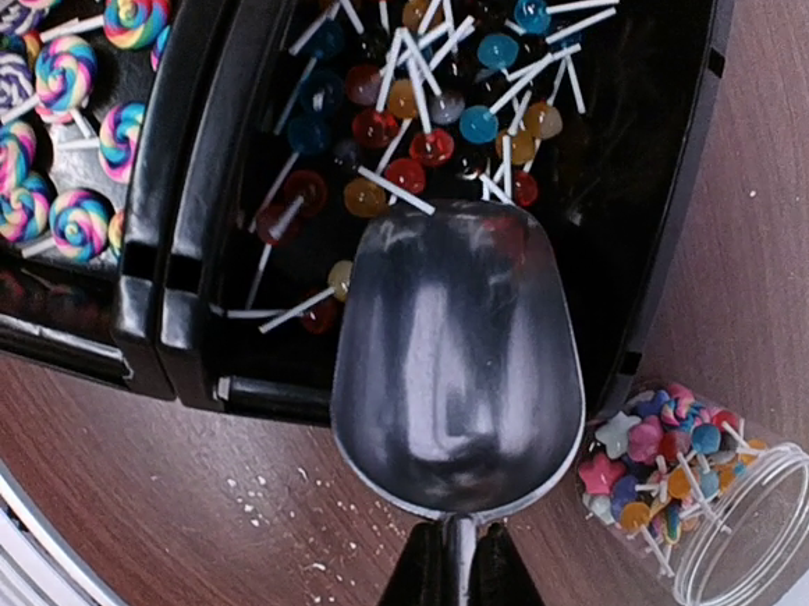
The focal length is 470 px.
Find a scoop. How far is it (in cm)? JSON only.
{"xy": [460, 397], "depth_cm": 9.8}
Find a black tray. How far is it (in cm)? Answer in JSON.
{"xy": [617, 177], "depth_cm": 13.9}
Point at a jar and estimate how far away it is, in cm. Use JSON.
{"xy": [713, 500], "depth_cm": 15.1}
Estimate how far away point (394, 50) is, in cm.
14.0
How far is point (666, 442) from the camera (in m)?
0.186
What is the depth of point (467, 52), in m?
0.150
